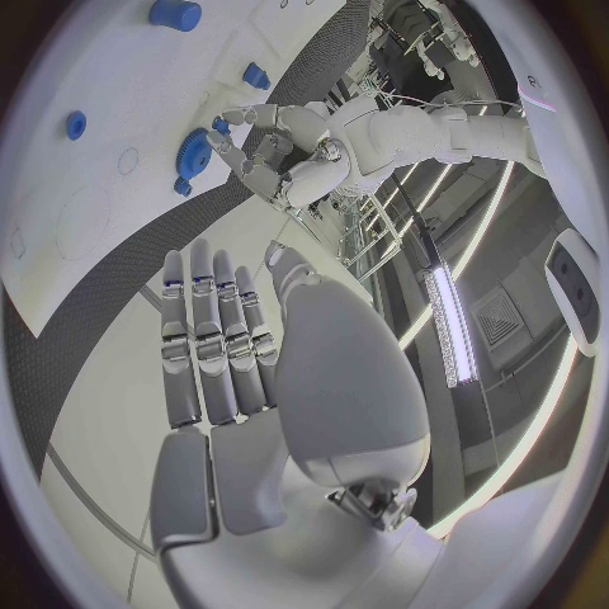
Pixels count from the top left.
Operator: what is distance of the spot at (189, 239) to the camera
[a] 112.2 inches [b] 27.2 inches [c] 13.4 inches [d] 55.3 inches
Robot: [c]
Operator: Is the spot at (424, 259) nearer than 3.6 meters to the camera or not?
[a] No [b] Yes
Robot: [b]
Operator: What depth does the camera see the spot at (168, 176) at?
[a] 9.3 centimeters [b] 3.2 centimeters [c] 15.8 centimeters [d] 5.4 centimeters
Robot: [c]
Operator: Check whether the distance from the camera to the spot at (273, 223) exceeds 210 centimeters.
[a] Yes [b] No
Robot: [b]
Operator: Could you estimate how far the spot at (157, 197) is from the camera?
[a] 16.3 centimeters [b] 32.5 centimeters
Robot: [a]
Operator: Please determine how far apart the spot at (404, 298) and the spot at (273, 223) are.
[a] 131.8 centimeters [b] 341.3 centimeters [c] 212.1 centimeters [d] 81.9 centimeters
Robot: [c]
